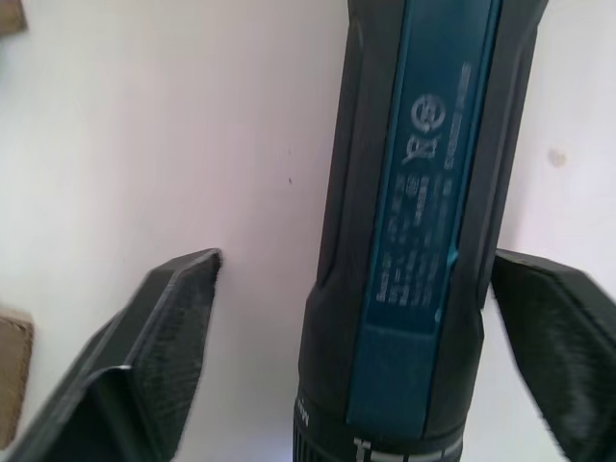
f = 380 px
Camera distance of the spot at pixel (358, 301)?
7.4 cm

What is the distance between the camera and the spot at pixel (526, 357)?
8.1 cm

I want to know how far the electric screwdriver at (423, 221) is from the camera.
7.0 cm

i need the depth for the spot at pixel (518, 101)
7.1 cm

